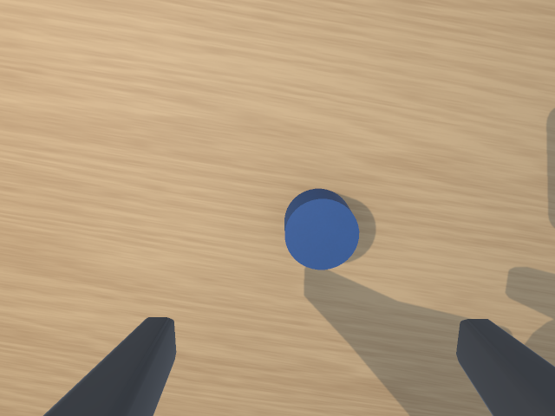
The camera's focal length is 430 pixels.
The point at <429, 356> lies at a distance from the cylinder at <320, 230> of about 10.3 cm.
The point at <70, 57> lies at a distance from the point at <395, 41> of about 14.8 cm.
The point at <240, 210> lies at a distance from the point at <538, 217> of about 14.8 cm.
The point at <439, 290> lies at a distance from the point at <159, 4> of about 19.4 cm.
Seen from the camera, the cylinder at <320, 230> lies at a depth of 19.3 cm.
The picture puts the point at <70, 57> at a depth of 19.7 cm.
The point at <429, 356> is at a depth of 23.3 cm.
